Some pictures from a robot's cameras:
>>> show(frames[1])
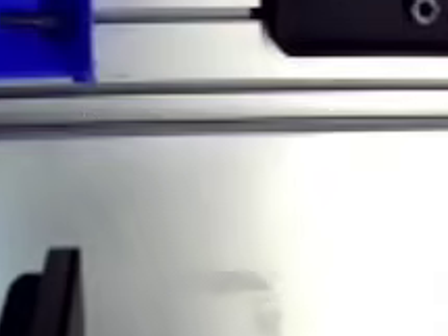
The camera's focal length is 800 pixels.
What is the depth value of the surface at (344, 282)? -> 601mm
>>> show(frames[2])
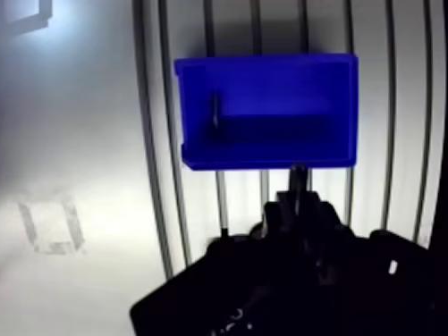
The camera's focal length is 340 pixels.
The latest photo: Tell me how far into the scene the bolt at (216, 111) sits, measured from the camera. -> 360mm
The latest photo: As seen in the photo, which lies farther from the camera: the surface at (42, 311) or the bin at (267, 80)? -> the surface at (42, 311)
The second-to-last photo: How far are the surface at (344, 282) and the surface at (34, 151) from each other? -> 251mm
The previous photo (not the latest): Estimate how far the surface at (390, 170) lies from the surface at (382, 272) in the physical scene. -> 84mm
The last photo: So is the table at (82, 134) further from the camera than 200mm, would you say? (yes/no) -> yes
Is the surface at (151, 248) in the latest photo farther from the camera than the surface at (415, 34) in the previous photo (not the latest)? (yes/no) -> no
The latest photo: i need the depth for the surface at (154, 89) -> 369mm
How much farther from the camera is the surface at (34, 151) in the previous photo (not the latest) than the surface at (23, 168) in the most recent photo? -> 135mm
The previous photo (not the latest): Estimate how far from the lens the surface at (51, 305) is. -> 138mm
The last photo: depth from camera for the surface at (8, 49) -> 352mm
